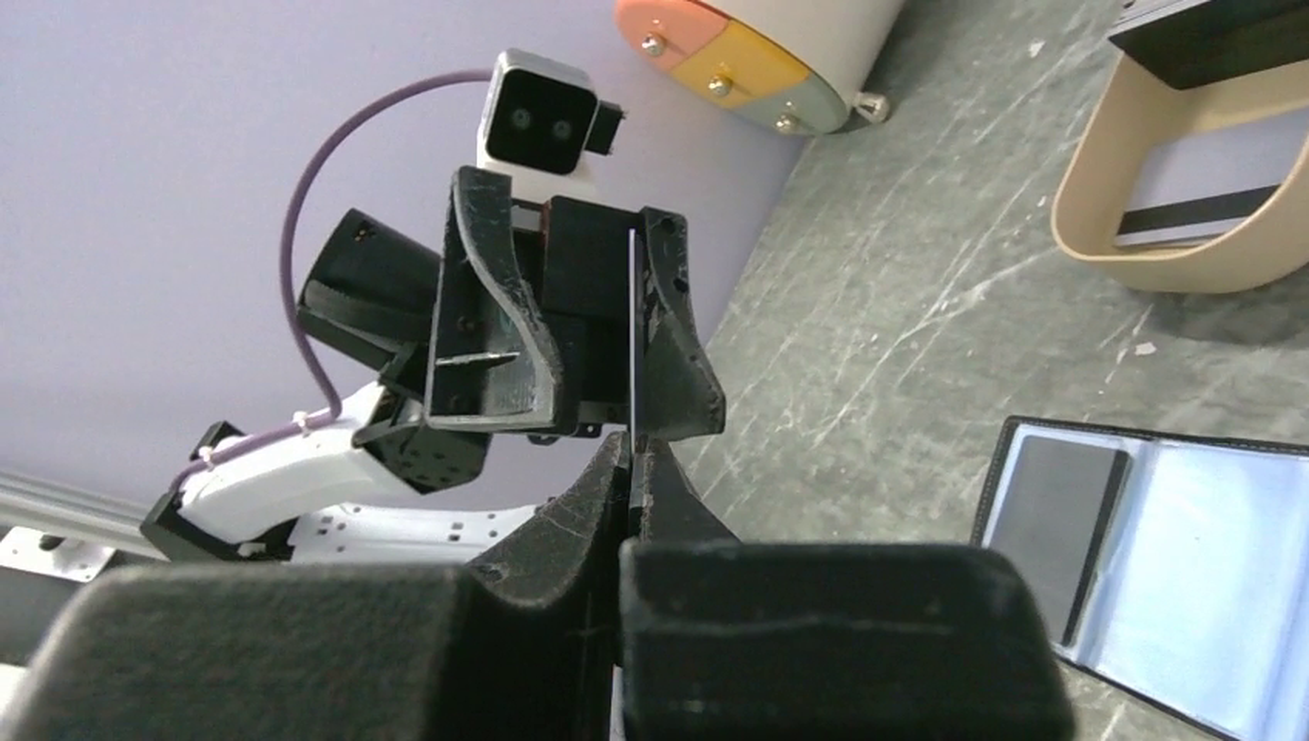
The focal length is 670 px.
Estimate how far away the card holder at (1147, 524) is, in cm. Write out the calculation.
Physical size ≈ 10.3 cm
Edges: (1134, 693), (1160, 432)
Size in the image = √((1160 - 1134)² + (693 - 432)²) = 262 px
Depth = focal length · physical size / size in the image = 670 · 10.3 / 262 = 26.3 cm
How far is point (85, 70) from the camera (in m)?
0.610
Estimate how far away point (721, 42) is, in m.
0.564
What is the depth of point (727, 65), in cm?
60.8
